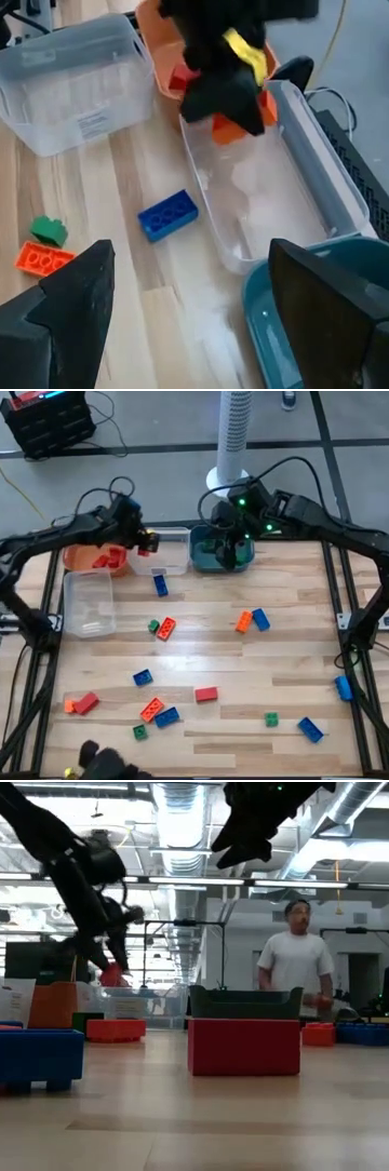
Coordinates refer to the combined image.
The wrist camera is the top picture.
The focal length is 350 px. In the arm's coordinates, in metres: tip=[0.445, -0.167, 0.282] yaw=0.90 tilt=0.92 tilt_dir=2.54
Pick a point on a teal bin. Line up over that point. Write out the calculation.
Teal bin: at (272, 335)
Spot straight below the gripper: (190, 363)
Offset right in the picture ≈ 0.085 m
Offset up in the picture ≈ 0.025 m
Picture right, in the arm's axes = (cos(yaw), sin(yaw)) = (cos(0.90), sin(0.90)) = (0.622, 0.783)
Picture up, in the arm's axes = (-sin(yaw), cos(yaw)) = (-0.783, 0.622)
Move = offset right × picture right + offset up × picture up = 0.085 × (0.622, 0.783) + 0.025 × (-0.783, 0.622) = (0.033, 0.082) m
Target = tip + move = (0.445, -0.167) + (0.033, 0.082) = (0.478, -0.085) m
Length of the move = √(0.033² + 0.082²) = 0.088 m
Already lined up (within 0.02 m)? 0.088 ≥ 0.02, so no
